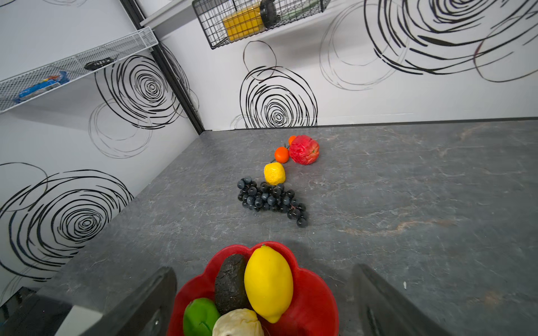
How far are you from the red apple? Measure from the fingertips. I need it in centimeters. Leave out the unit. 39.0
Report the distance the lemon at (268, 272) lies ahead of the fingertips along the gripper's heading. I need it in centimeters. Leave out the unit. 10.8
What side-to-side motion aligns the claw with the lemon at (268, 272)? I need it in centimeters. right: 0.5
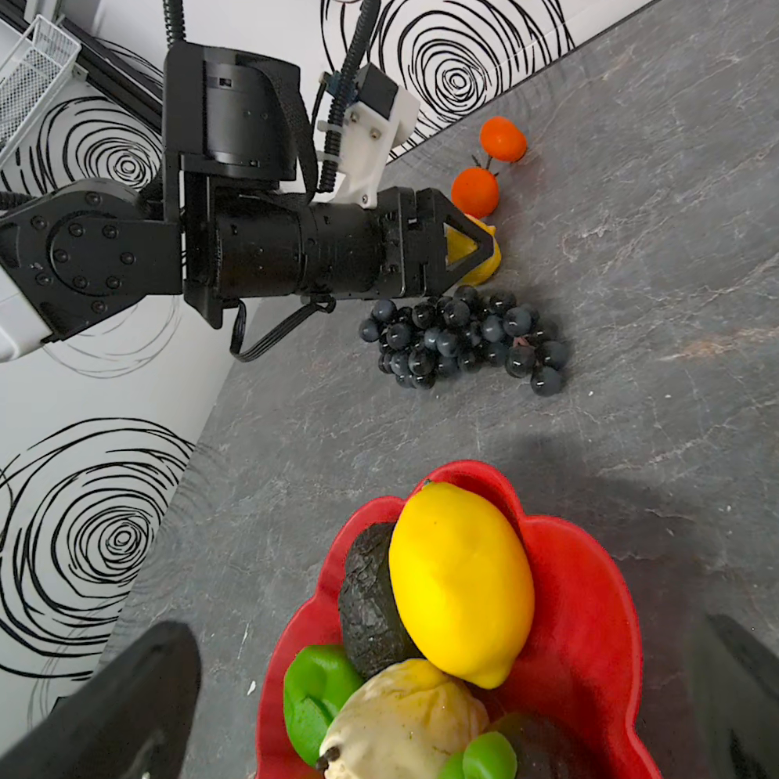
How far are you from the dark avocado at (376, 641)? Measure from the fingertips. I need it in centimeters. Leave out the unit. 20.5
Report the distance the yellow lemon at (459, 569) lies ahead of the fingertips along the gripper's heading. I need it in centimeters. Leave out the unit. 10.9
What side-to-side motion aligns the claw with the yellow lemon at (459, 569)? I need it in centimeters. right: 0.7
